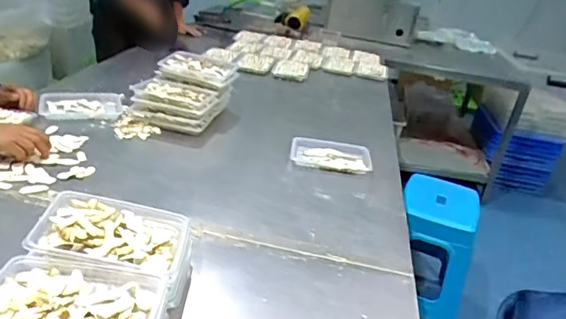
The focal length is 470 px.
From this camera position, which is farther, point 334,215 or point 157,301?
point 334,215

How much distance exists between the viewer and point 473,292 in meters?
1.825

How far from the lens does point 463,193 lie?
1601 millimetres

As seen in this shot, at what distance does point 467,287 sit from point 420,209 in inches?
19.50

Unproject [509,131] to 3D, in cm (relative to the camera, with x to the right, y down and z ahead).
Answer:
(113.3, -14.1, 237.3)

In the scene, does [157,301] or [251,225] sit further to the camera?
[251,225]

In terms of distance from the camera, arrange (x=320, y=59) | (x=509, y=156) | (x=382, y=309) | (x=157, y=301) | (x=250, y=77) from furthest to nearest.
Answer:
(x=509, y=156), (x=320, y=59), (x=250, y=77), (x=382, y=309), (x=157, y=301)

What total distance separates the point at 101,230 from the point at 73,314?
0.154 metres

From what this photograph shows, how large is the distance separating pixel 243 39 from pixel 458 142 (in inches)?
52.44

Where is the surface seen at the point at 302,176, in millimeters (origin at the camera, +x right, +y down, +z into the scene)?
(46, 39, 1131)

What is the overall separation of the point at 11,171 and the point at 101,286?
1.646 feet

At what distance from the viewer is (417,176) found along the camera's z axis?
163.3 centimetres

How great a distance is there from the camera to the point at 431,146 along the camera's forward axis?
2.527m

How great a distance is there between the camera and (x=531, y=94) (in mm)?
2300

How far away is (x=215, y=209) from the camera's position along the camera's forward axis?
94.4 centimetres

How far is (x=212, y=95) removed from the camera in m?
1.364

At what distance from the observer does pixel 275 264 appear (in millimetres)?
823

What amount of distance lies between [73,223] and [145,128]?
58.6 cm

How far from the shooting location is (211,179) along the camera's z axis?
3.249 ft

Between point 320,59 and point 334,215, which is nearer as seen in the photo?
point 334,215

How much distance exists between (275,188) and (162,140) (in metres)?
0.351

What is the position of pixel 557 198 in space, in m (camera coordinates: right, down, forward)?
(1.490, 0.213, 2.577)

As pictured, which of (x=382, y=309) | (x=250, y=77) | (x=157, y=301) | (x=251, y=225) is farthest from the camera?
(x=250, y=77)
